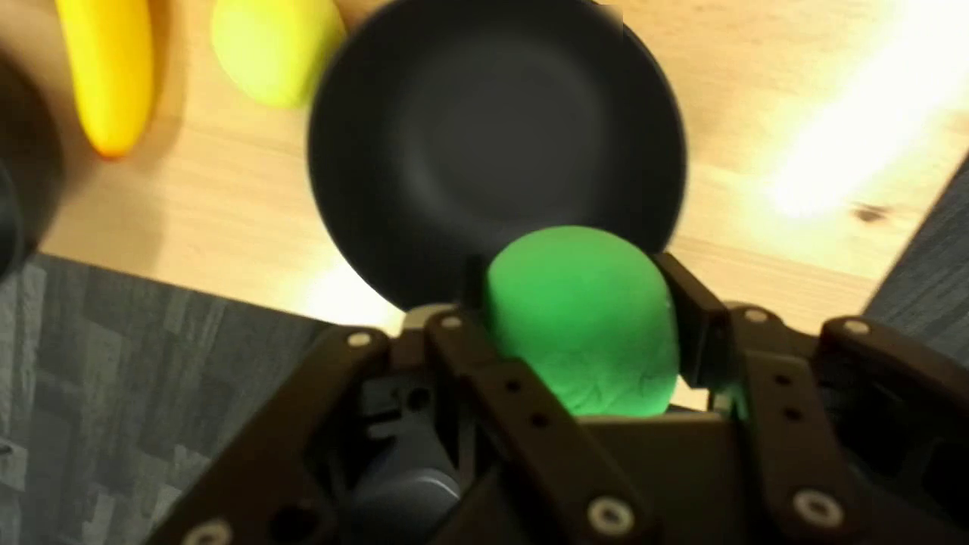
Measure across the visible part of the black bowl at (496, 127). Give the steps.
Physical span ≈ 17.5 cm
Edges: (310, 176), (671, 92)
Apparent span = √((671 − 310)² + (176 − 92)²) = 371 px
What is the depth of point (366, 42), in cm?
25.9
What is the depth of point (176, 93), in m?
0.337
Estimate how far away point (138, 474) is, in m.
1.765
